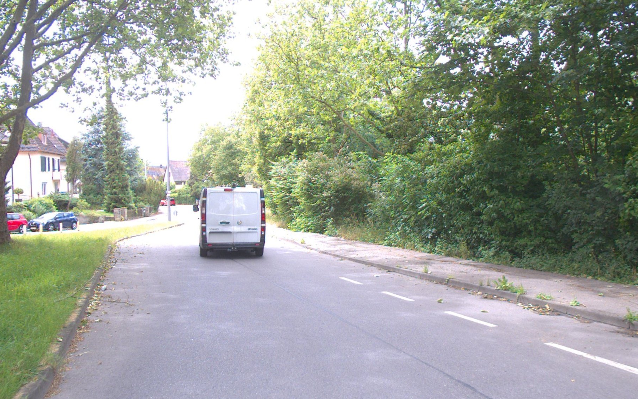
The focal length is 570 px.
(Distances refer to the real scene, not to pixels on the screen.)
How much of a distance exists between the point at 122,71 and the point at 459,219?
12046mm

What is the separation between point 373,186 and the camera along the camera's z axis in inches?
953

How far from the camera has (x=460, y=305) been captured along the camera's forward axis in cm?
865

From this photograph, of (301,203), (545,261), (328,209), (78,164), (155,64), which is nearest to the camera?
(545,261)

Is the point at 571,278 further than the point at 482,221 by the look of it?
No

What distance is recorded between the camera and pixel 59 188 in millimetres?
71320

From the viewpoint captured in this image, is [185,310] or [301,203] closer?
[185,310]

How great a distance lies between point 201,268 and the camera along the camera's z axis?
13.4 m

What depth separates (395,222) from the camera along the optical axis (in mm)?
20467

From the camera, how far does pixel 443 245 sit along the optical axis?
15.5 meters

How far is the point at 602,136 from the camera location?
461 inches

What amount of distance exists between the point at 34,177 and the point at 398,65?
56357mm

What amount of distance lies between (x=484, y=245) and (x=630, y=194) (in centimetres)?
440

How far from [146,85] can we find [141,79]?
15.2 feet

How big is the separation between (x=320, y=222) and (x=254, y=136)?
16539mm

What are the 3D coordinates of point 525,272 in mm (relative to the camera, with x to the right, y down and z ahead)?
(4020, 1353, 11106)

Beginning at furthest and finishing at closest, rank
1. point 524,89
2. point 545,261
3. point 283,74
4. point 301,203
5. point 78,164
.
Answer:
1. point 78,164
2. point 301,203
3. point 283,74
4. point 524,89
5. point 545,261

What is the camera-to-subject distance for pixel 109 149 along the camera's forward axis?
6632cm

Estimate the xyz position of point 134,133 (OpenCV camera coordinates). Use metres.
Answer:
(-25.44, -8.65, 78.70)

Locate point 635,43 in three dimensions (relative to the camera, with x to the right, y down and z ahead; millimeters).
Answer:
(5280, -2484, 9508)

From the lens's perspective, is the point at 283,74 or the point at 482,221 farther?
the point at 283,74

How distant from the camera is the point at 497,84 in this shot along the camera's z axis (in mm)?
12441

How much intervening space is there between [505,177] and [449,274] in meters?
3.58
